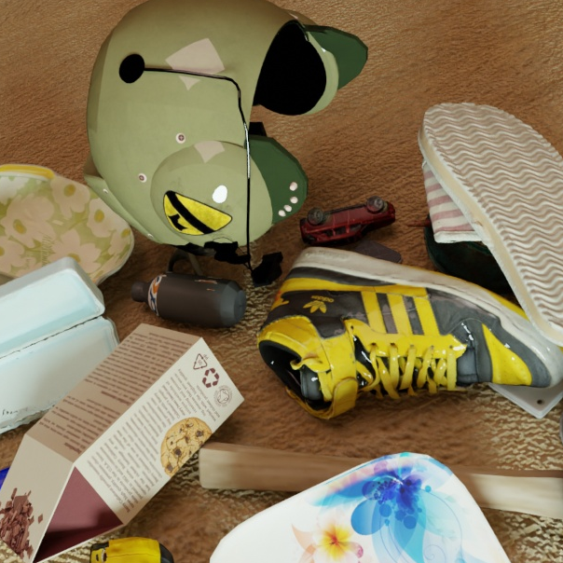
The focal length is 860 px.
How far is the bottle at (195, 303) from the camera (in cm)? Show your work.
Endpoints: (131, 293), (245, 307)
Actual size ≈ 10.9 cm
Size in the image = √((245 - 131)² + (307 - 293)²) = 115 px
Depth = focal length · actual size / size in the image = 860 · 10.9 / 115 = 81.5 cm
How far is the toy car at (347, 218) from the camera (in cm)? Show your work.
Endpoints: (300, 233), (395, 213)
Actual size ≈ 9.3 cm
Size in the image = √((395 - 300)² + (233 - 213)²) = 97 px
Depth = focal length · actual size / size in the image = 860 · 9.3 / 97 = 82.5 cm
